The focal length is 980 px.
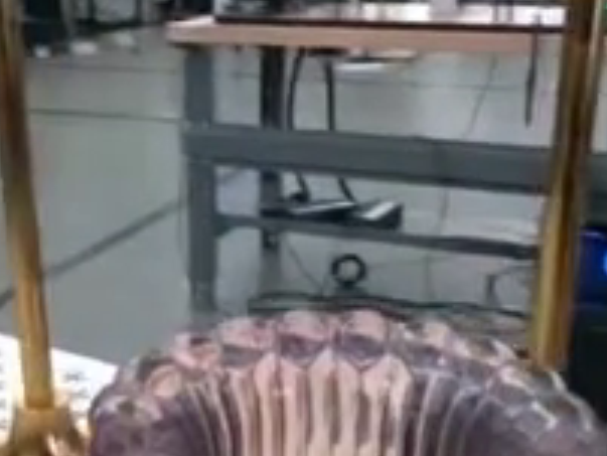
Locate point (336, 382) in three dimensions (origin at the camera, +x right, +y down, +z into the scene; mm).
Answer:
(3, 14, 92)

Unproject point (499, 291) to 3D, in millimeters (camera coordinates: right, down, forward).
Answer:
(524, 176, 2725)

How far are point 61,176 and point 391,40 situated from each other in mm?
2182

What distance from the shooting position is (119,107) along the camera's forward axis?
17.202ft

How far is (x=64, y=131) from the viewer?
4.926 metres

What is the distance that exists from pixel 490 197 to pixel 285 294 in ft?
2.159

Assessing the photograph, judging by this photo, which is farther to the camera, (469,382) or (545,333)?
(545,333)

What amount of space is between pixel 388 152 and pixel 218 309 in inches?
26.69

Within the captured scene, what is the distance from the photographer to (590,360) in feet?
7.446

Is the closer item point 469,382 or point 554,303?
point 469,382

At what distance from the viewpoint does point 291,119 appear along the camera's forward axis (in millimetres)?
3168

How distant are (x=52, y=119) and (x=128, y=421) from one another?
5198 millimetres

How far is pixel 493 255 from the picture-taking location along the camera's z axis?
8.879 feet

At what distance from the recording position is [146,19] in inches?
238.95

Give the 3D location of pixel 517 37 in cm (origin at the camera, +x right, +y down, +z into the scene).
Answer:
(47.2, -42.3, 229.0)

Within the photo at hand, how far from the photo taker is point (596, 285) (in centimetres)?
222.6

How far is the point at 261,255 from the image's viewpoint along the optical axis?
10.178 feet

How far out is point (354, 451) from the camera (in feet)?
0.301
